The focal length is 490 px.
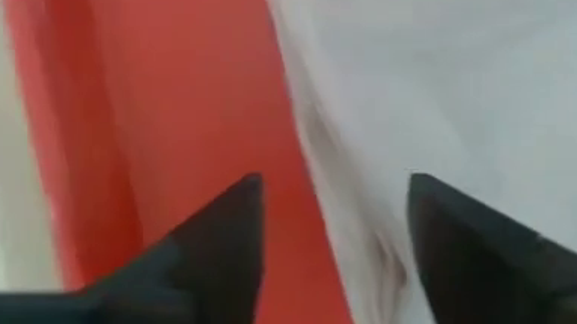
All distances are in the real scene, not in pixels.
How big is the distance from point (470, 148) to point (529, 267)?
0.083 meters

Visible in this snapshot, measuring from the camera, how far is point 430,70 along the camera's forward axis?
0.147m

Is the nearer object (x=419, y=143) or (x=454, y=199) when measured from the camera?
(x=454, y=199)

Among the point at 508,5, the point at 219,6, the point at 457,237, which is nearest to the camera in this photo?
the point at 457,237

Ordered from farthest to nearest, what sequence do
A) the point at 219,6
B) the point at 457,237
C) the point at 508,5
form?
the point at 219,6 > the point at 508,5 > the point at 457,237

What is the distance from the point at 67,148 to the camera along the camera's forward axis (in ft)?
0.529

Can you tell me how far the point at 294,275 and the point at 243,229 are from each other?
8.9cm

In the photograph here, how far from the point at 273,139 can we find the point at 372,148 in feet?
0.123

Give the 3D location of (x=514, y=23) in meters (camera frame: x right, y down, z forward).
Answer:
(0.068, -0.042, 0.144)

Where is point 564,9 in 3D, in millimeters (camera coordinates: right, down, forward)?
(83, -46, 142)

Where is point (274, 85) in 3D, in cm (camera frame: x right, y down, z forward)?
(-0.5, -2.7, 16.7)

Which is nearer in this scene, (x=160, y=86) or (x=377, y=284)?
(x=377, y=284)

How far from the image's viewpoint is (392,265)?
0.147 m

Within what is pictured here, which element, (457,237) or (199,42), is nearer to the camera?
(457,237)

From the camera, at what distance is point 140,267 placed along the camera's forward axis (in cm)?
6.7

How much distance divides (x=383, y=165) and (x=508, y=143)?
0.123ft

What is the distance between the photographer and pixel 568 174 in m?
0.141

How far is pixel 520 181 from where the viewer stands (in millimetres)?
143

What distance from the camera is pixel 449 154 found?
0.479ft

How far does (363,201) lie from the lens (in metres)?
0.149

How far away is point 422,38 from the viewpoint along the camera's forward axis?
0.479 ft

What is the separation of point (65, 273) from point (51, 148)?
1.59 inches

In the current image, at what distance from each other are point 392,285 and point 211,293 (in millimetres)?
92
